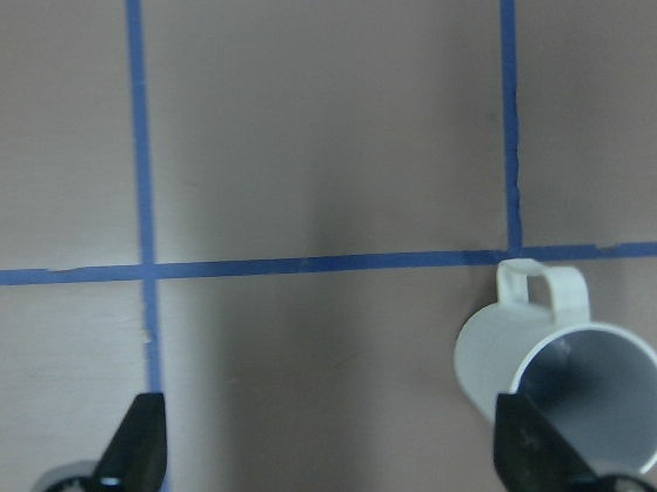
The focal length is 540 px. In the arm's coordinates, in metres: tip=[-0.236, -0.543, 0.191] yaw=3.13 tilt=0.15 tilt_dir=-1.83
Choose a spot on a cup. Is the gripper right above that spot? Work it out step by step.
Cup: pixel (584, 371)
Spot straight below the gripper: (294, 311)
Error right in the image ≈ 0.179 m
Error up in the image ≈ -0.039 m
Image right, in the arm's axes = (cos(yaw), sin(yaw)) = (cos(3.13), sin(3.13)) = (-1.000, 0.012)
Image up, in the arm's axes = (-sin(yaw), cos(yaw)) = (-0.012, -1.000)
Move = error right * image right + error up * image up = 0.179 * (-1.000, 0.012) + (-0.039) * (-0.012, -1.000) = (-0.179, 0.041) m
New position = tip + move = (-0.236, -0.543) + (-0.179, 0.041) = (-0.415, -0.502) m
Distance to move = sqrt((-0.179)^2 + 0.041^2) = 0.184 m
Lined up (within 0.02 m)? 0.184 >= 0.02, so no
